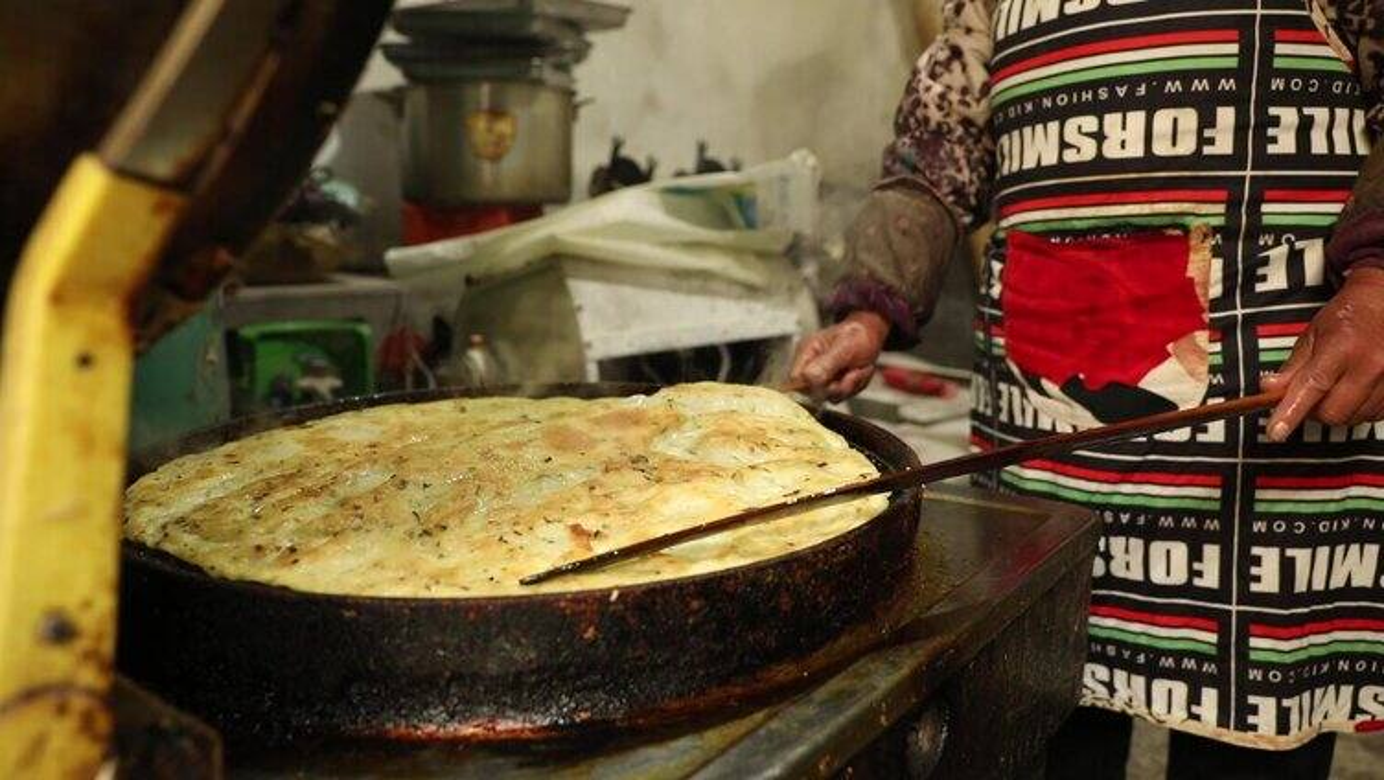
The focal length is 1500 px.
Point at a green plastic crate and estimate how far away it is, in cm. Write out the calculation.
Location: (300, 363)
Opposite edges: (230, 370), (372, 355)
Apparent span = √((372 - 230)² + (370 - 355)²) = 143 px
Real span ≈ 20.0 cm
Distance from the camera = focal length · real span / apparent span = 1500 · 20.0 / 143 = 209.8 cm
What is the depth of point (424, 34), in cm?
242.8
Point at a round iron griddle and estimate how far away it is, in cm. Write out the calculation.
Location: (499, 639)
Opposite edges: (118, 661), (886, 600)
Apparent span = √((886 - 118)² + (661 - 600)²) = 770 px
Real span ≈ 51.9 cm
Distance from the camera = focal length · real span / apparent span = 1500 · 51.9 / 770 = 101.1 cm
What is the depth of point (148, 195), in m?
0.772
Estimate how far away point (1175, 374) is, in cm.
147.8
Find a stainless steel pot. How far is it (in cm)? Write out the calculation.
Location: (488, 142)
Opposite edges: (403, 144), (571, 140)
Apparent span = √((571 - 403)² + (144 - 140)²) = 168 px
Real span ≈ 27.5 cm
Distance from the camera = focal length · real span / apparent span = 1500 · 27.5 / 168 = 245.5 cm
